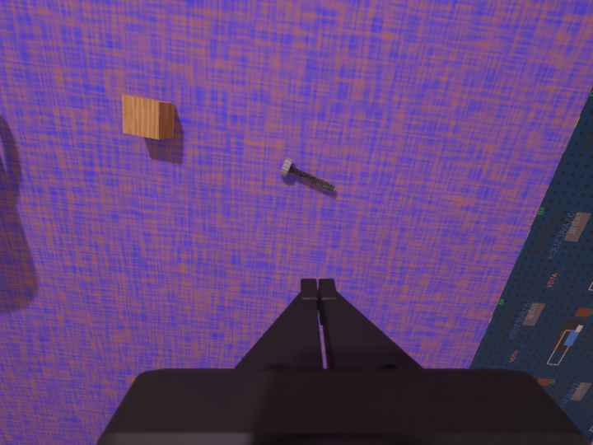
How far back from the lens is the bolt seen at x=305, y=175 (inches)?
Around 8.4 in.
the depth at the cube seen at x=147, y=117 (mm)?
Depth: 187 mm.
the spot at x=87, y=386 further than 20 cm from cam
yes
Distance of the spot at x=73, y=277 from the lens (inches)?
About 10.2 in.
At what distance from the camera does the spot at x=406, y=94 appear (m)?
Roughly 0.202 m.
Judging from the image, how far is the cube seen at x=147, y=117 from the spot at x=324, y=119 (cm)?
Roughly 12.1 cm in a straight line.
